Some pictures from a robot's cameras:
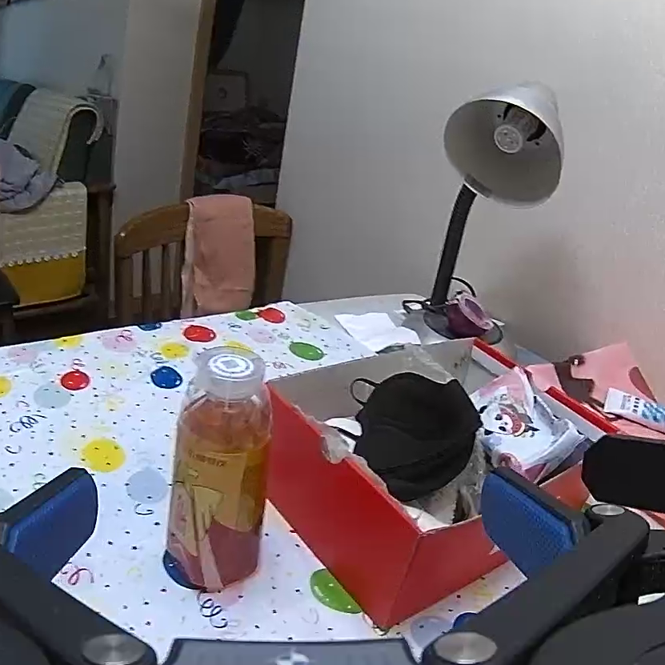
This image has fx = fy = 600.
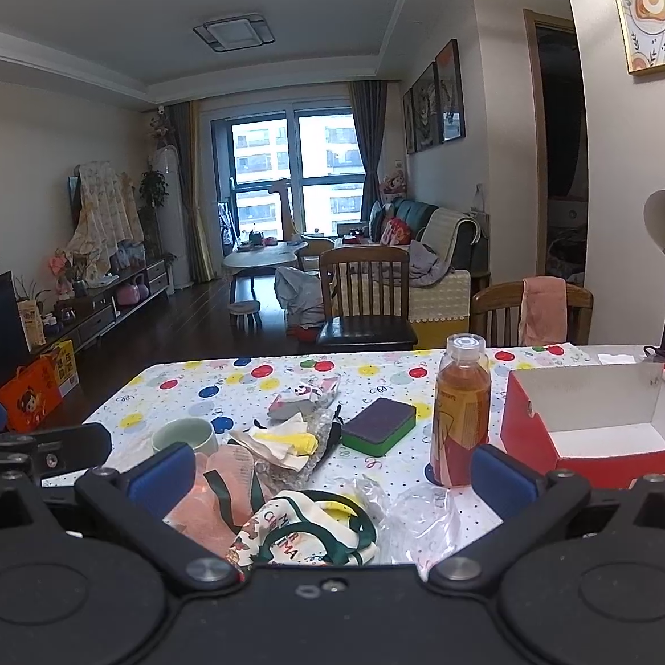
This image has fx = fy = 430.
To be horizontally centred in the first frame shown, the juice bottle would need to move right.
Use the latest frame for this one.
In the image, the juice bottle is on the right.
